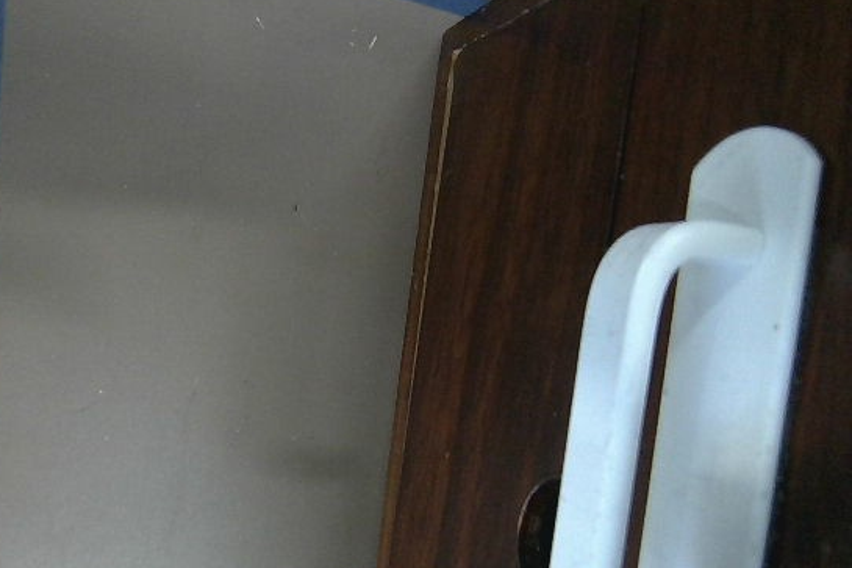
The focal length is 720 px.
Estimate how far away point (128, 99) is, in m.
0.253
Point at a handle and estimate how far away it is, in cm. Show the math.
Location: (738, 252)
Edges: (571, 417), (779, 447)
Span in the image = √((779 − 571)² + (447 − 417)²) = 210 px
Actual span ≈ 4.0 cm
Distance = focal length × actual span ÷ span in the image = 720 × 4.0 ÷ 210 = 13.7 cm
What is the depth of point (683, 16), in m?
0.178
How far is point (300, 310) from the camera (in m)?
0.286
